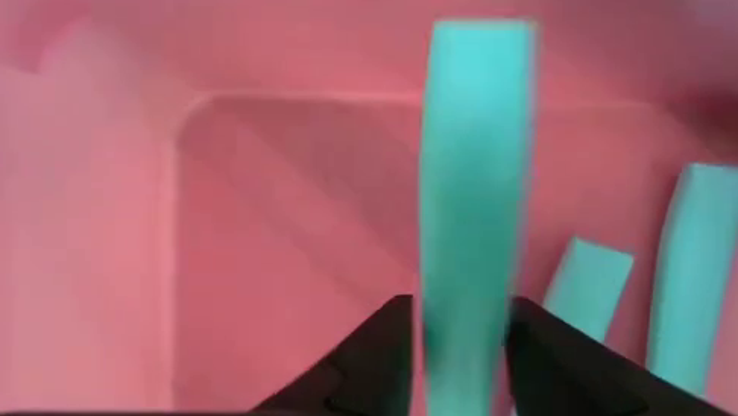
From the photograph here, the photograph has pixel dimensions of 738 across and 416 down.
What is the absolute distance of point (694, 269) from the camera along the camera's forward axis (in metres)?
0.13

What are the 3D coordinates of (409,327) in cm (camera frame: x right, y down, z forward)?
(0.7, 2.1, 8.7)

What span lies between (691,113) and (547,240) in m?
0.06

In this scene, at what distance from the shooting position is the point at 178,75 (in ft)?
0.52

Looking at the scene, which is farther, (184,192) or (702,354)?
(184,192)

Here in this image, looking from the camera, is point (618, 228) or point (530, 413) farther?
point (618, 228)

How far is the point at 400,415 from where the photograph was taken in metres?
0.08

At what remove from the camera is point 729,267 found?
0.13 metres

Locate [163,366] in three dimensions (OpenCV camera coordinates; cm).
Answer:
(-6.5, 5.1, 16.0)

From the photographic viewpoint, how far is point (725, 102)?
0.454ft

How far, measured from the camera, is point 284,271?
0.506 feet

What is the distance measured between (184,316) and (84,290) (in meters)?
0.03

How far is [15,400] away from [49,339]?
23 mm

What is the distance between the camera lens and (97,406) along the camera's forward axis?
0.533 feet

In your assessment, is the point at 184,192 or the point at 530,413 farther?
the point at 184,192

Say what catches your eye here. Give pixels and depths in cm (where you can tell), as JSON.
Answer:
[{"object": "held teal spoon", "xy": [482, 138]}, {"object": "red tray", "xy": [73, 185], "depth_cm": 16.4}]

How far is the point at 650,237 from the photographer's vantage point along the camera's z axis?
0.14 m

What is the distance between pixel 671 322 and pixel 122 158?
0.569ft
